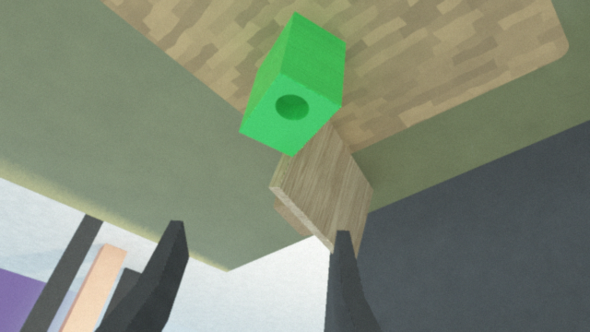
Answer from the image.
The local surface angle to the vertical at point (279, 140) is 90 deg.
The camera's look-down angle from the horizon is 38 deg.
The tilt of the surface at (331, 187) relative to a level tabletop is 77 deg.
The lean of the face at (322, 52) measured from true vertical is 0 deg.
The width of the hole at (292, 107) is 24 mm.
